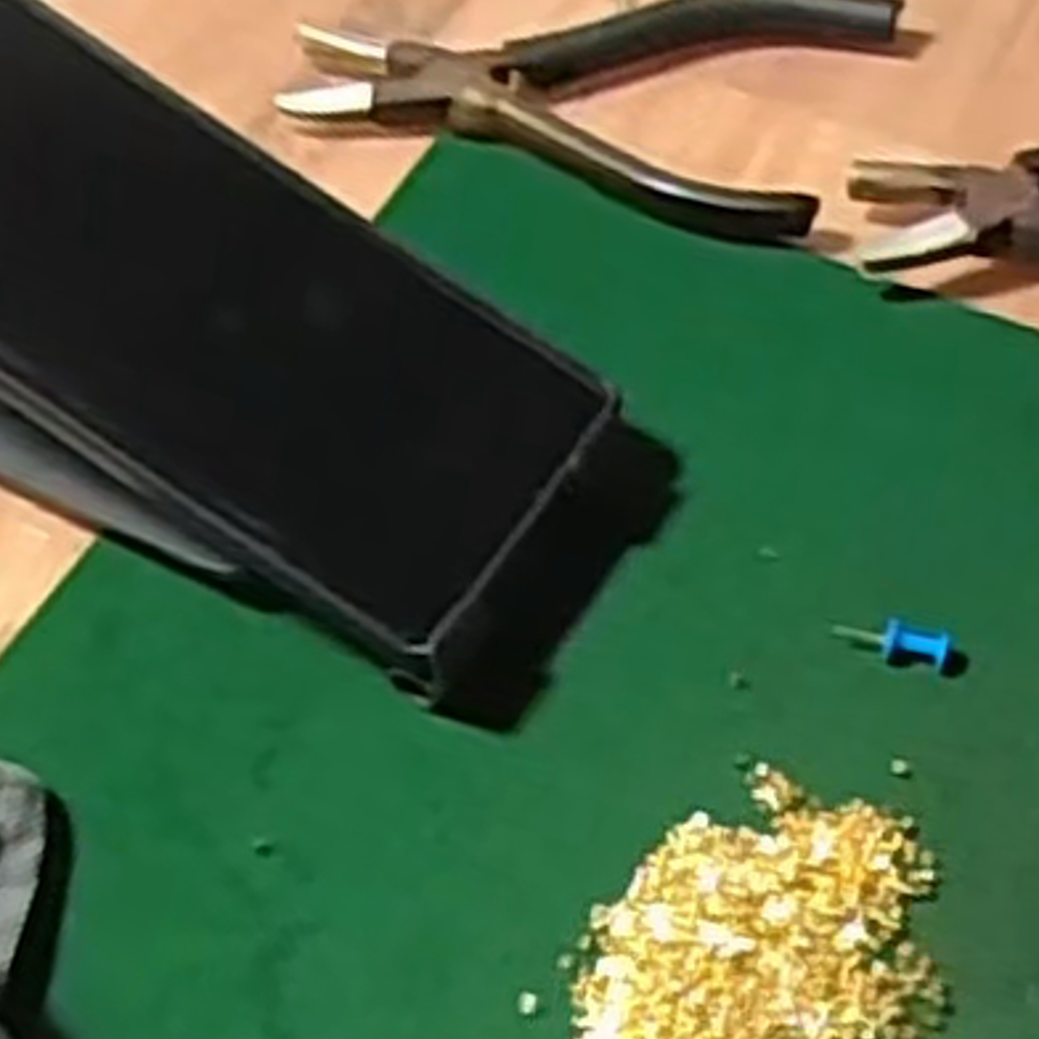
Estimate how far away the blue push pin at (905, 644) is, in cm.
35.5
